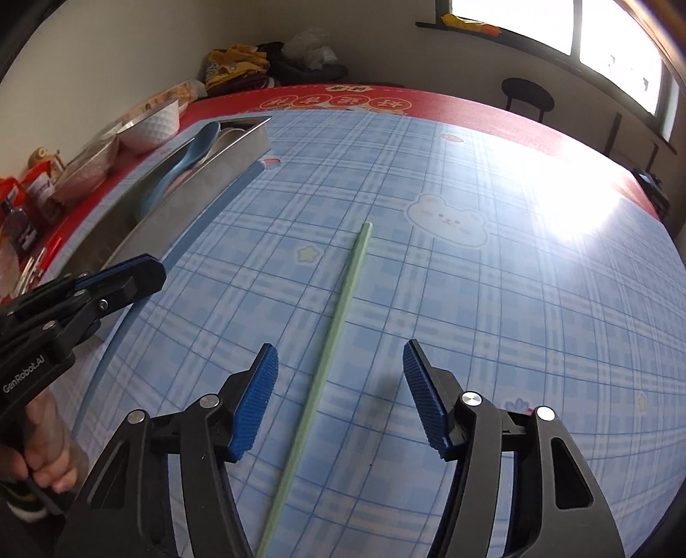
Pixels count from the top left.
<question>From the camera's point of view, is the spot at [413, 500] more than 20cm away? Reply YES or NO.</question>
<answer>NO.</answer>
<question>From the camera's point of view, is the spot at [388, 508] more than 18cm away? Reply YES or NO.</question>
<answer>NO.</answer>
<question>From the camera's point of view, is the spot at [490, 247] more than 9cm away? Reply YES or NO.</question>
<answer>YES.</answer>
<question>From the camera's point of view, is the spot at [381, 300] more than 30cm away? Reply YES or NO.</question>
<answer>NO.</answer>
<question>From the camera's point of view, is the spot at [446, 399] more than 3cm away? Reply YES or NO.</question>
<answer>YES.</answer>
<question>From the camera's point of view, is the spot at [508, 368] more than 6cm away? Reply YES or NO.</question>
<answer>YES.</answer>
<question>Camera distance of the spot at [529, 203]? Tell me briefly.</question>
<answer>19.4cm.</answer>
